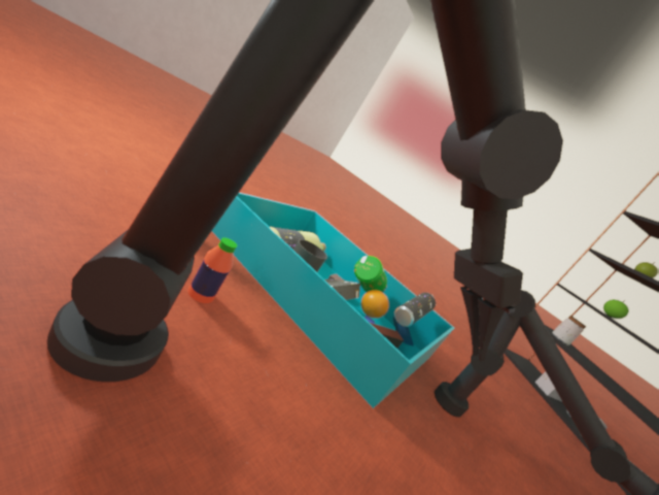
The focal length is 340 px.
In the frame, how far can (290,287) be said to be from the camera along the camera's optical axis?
0.754 m

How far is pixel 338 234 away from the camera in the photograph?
1151 mm

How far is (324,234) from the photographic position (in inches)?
46.39

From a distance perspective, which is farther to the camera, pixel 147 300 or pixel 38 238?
pixel 38 238

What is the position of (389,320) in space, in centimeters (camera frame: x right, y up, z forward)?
(18.6, -22.4, 104.3)

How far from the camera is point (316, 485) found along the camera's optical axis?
441 mm

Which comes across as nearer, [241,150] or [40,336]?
[241,150]

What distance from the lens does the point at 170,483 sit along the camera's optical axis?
35.0 cm

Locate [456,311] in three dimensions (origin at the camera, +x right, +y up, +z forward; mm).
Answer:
(613, -310, 1630)

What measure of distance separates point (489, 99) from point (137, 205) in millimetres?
759

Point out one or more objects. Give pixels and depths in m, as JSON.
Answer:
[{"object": "bottle", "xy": [212, 271], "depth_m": 0.601}, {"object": "jar", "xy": [371, 274], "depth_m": 0.896}, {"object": "can", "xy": [415, 309], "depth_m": 0.841}]

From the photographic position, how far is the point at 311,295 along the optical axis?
724 millimetres

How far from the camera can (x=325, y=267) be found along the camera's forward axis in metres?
1.136

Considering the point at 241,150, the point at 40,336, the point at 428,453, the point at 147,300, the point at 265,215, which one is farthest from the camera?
the point at 265,215

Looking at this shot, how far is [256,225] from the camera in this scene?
2.672 ft

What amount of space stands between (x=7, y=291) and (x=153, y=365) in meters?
0.203

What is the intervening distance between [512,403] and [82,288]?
1.160 metres

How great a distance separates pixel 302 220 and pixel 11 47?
1.275 meters
